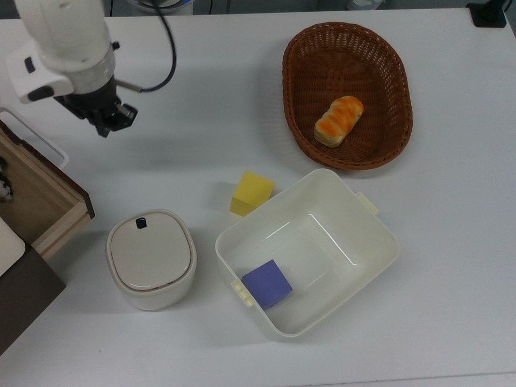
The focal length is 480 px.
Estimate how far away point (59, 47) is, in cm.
50.7
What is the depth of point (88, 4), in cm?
47.7
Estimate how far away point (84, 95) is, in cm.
61.2
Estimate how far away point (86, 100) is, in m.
0.622
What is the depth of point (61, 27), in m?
0.479
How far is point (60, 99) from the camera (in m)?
0.706
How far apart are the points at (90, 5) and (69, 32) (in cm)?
3.5
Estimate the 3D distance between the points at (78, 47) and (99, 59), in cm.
4.3
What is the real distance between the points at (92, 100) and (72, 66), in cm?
8.6
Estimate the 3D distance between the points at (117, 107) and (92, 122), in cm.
7.8
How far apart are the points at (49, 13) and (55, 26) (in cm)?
1.8
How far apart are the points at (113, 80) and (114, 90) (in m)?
0.017
